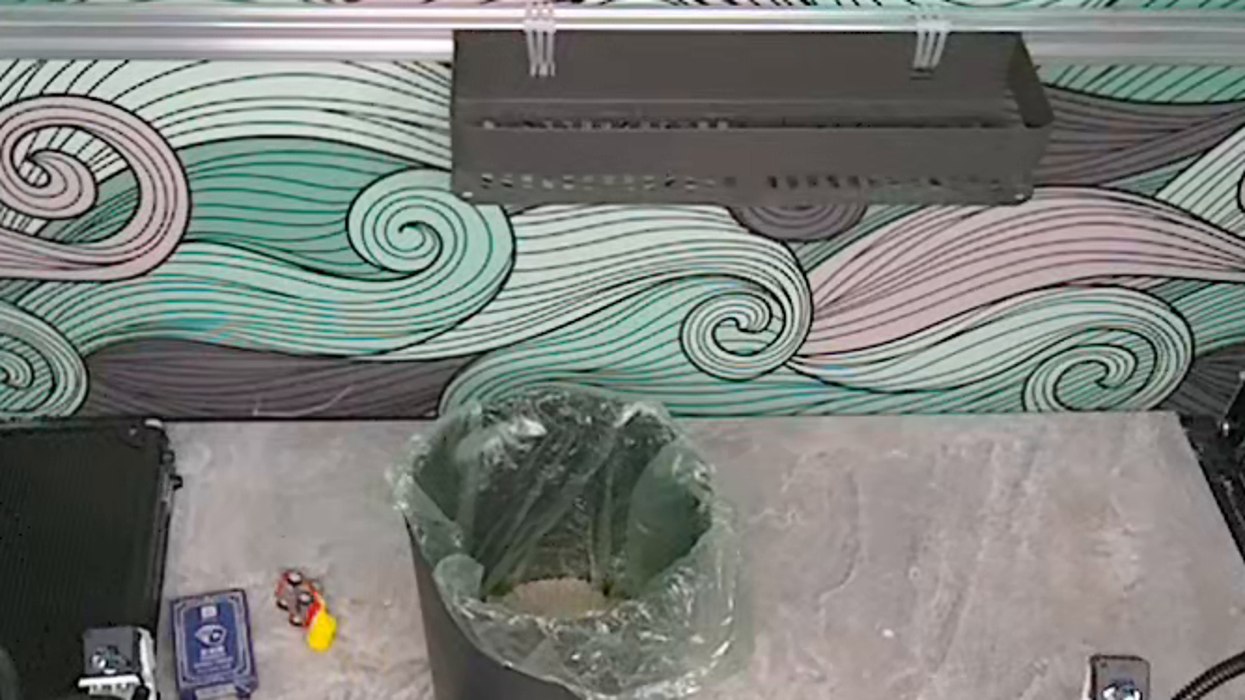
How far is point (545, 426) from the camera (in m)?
0.914
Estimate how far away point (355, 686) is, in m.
1.057
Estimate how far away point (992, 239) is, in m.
1.136
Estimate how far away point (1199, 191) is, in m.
1.102
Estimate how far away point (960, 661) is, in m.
1.075
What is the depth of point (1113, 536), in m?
1.158
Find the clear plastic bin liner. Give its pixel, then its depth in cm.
(581, 544), 100.9 cm
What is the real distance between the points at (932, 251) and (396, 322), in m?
0.459
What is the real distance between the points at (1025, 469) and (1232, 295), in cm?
22.6
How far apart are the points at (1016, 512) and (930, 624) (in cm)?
15.9
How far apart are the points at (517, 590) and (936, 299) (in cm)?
46.2
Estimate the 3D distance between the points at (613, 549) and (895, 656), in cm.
25.2
